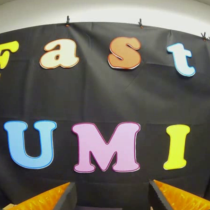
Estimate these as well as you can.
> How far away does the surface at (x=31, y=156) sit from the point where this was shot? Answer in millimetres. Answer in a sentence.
The range from the camera to the surface at (x=31, y=156) is 740 millimetres.
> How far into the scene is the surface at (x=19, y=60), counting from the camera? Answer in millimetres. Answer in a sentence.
The surface at (x=19, y=60) sits 818 millimetres from the camera.
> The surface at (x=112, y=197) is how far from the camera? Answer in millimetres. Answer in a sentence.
The surface at (x=112, y=197) appears at a camera distance of 714 millimetres.
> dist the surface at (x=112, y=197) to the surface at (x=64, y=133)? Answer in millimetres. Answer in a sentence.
The real-world distance between the surface at (x=112, y=197) and the surface at (x=64, y=133) is approximately 498 millimetres.
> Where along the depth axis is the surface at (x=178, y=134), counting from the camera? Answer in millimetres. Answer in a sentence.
The image puts the surface at (x=178, y=134) at a depth of 786 millimetres.
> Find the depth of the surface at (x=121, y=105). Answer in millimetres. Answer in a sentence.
The surface at (x=121, y=105) sits 801 millimetres from the camera.
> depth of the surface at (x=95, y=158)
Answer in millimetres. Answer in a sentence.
In camera coordinates, the surface at (x=95, y=158) has a depth of 747 millimetres.
